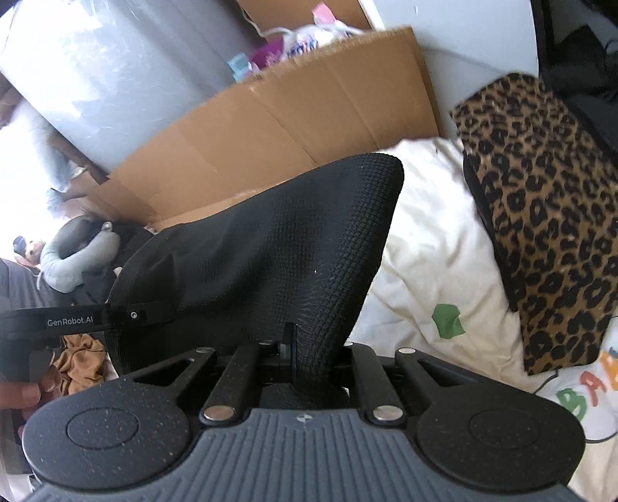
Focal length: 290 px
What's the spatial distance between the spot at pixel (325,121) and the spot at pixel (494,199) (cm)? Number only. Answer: 27.2
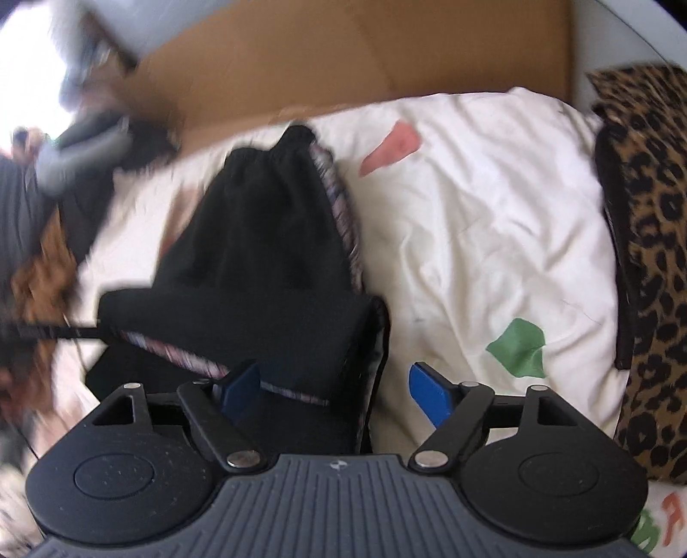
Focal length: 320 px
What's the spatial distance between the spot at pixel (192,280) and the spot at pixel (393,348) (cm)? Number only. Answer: 21.8
